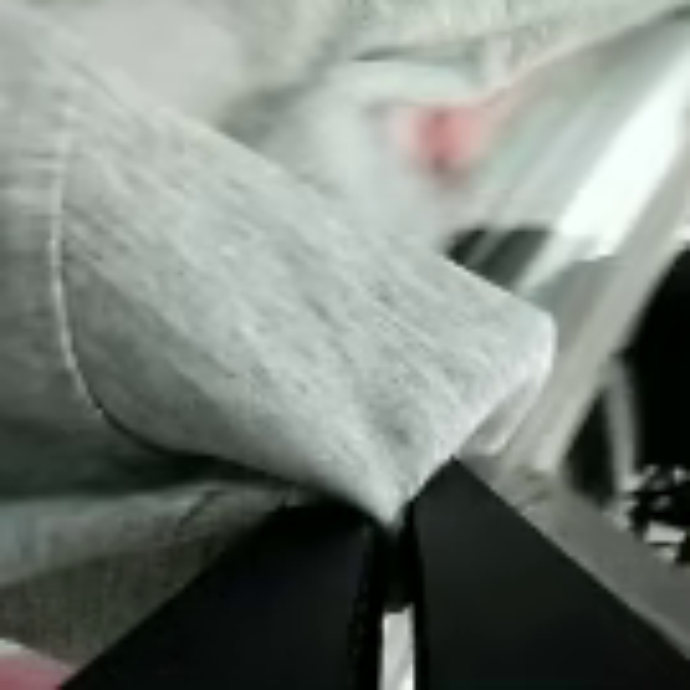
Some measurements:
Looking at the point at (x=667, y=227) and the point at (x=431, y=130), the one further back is the point at (x=667, y=227).
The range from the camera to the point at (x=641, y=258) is 75.1 cm.
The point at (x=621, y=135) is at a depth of 69.4 cm.
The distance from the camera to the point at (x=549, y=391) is 69.1 cm.
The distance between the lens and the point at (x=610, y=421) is 75.7 cm.
